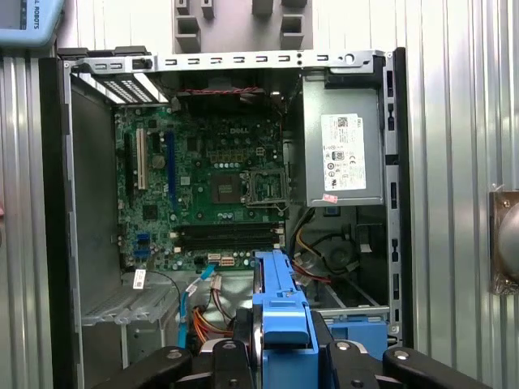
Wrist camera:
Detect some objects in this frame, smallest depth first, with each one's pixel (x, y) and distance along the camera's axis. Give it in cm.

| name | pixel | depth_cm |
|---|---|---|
| grey plastic holder | [126, 305] | 37.6 |
| grey plastic holder | [292, 36] | 44.1 |
| grey plastic holder | [187, 27] | 45.1 |
| green motherboard | [194, 193] | 46.7 |

